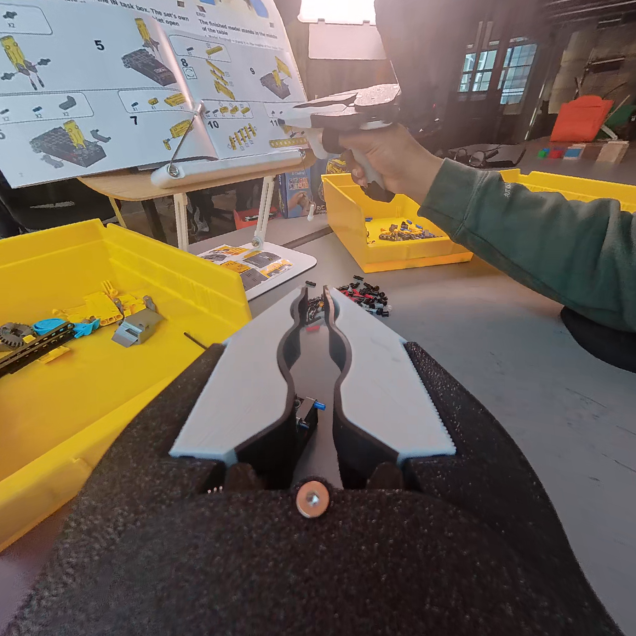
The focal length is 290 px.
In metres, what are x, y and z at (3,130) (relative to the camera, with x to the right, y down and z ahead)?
(-0.240, -0.143, 0.220)

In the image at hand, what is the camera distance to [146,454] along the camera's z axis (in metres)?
0.063

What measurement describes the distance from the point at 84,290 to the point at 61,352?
0.385ft

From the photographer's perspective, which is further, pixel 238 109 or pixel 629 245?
pixel 238 109

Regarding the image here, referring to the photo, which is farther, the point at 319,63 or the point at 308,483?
the point at 319,63

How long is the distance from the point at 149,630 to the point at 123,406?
0.186 metres

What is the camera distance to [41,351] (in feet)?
0.983

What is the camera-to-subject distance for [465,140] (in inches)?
146.94

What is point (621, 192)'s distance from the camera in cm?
46.2

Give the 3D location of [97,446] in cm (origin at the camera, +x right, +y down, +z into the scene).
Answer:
(-13.3, 7.8, 17.2)

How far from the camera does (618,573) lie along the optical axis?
0.152 m

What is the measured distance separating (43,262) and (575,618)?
480 mm

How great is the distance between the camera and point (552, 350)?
0.297 meters

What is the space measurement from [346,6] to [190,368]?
82.4cm

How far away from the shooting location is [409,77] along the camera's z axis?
0.957 ft

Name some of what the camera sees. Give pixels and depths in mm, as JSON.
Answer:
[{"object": "grey table", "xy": [496, 401], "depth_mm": 247}]

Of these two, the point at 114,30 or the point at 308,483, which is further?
the point at 114,30

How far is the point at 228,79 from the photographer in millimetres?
338
